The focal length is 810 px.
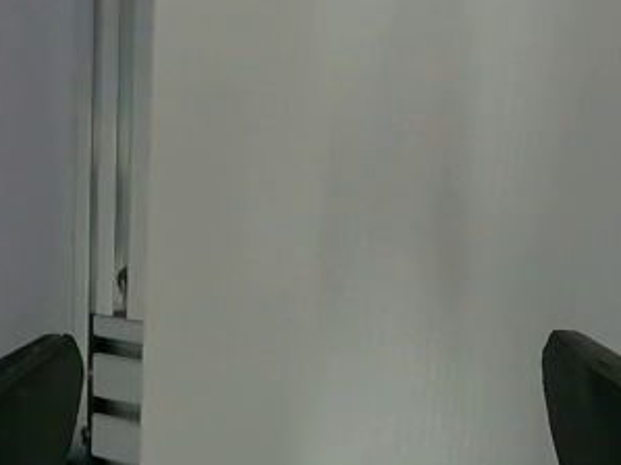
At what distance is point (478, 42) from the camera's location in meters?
0.28

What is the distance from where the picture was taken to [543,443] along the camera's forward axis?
0.917 ft

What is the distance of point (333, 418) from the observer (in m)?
0.31

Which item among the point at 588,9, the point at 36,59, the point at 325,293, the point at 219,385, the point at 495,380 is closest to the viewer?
the point at 588,9

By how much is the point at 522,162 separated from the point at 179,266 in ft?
0.48

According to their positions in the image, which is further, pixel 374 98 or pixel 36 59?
pixel 36 59

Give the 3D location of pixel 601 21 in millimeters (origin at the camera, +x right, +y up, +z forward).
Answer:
(94, 68, 263)

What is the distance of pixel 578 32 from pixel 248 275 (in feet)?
0.50

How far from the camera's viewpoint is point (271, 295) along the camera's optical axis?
1.055ft

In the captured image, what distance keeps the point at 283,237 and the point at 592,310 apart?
0.385ft

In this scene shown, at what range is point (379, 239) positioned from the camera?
0.30 meters

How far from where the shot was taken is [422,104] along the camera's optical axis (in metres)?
0.29

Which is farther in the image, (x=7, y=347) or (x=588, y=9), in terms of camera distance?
(x=7, y=347)

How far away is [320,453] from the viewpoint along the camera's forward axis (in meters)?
0.32

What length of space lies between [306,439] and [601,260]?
0.432 ft

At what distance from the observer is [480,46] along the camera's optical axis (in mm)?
280

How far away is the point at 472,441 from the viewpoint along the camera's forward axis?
29.0cm

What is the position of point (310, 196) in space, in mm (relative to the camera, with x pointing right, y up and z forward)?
(0, 14, 311)

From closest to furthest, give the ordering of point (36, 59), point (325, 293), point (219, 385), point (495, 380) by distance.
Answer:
point (495, 380) < point (325, 293) < point (219, 385) < point (36, 59)

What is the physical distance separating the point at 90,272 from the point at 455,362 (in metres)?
0.19

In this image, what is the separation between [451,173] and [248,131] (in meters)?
0.08

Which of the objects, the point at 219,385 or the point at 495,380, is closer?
the point at 495,380

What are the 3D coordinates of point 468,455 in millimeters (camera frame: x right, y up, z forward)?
(57, -81, 291)
